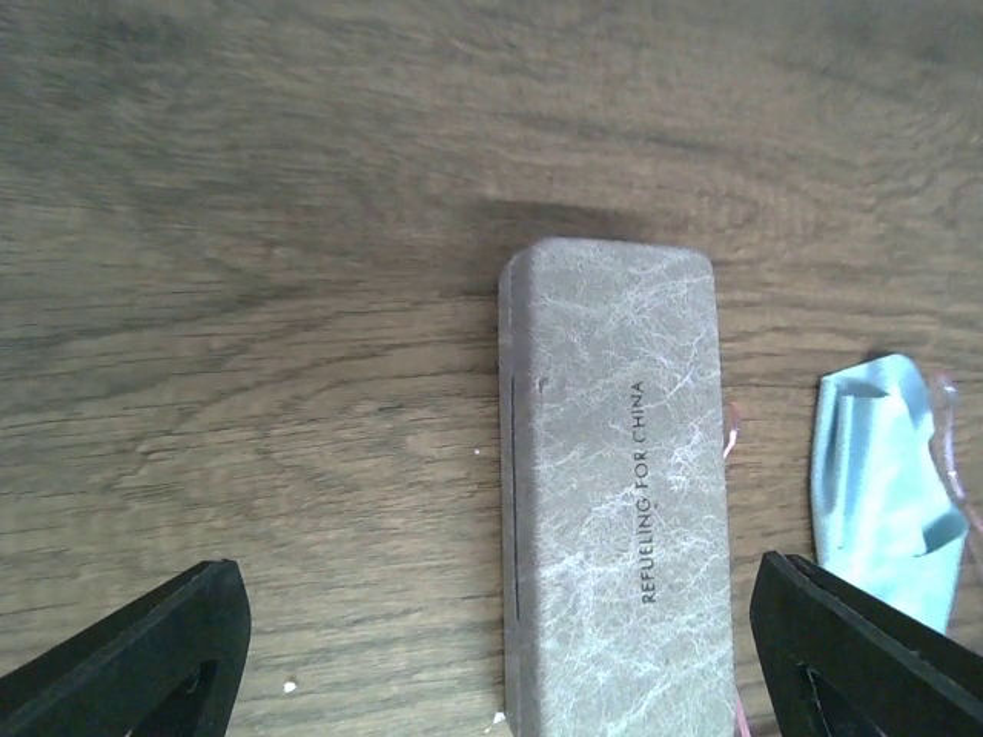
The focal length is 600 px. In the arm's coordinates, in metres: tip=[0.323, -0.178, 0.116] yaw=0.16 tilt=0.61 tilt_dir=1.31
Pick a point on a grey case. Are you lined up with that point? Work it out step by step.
Grey case: pixel (619, 644)
Where the gripper would land if lowered vertically: (412, 518)
Offset right in the image ≈ 0.057 m
Offset up in the image ≈ -0.035 m
Image right, in the arm's axes = (cos(yaw), sin(yaw)) = (cos(0.16), sin(0.16)) = (0.987, 0.159)
Image up, in the arm's axes = (-sin(yaw), cos(yaw)) = (-0.159, 0.987)
Move = offset right × image right + offset up × image up = 0.057 × (0.987, 0.159) + (-0.035) × (-0.159, 0.987) = (0.062, -0.025) m
Goal = tip + move = (0.323, -0.178) + (0.062, -0.025) = (0.385, -0.203) m
Distance to move = √(0.062² + (-0.025)²) = 0.067 m
Lined up (within 0.02 m)? 0.067 ≥ 0.02, so no
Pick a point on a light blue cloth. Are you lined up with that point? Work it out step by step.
Light blue cloth: pixel (888, 528)
Where the gripper would land if lowered vertically: (412, 518)
Offset right in the image ≈ 0.193 m
Offset up in the image ≈ -0.012 m
Image right, in the arm's axes = (cos(yaw), sin(yaw)) = (cos(0.16), sin(0.16)) = (0.987, 0.159)
Image up, in the arm's axes = (-sin(yaw), cos(yaw)) = (-0.159, 0.987)
Move = offset right × image right + offset up × image up = 0.193 × (0.987, 0.159) + (-0.012) × (-0.159, 0.987) = (0.192, 0.019) m
Goal = tip + move = (0.323, -0.178) + (0.192, 0.019) = (0.515, -0.159) m
Distance to move = √(0.192² + 0.019²) = 0.193 m
Lined up (within 0.02 m)? 0.193 ≥ 0.02, so no
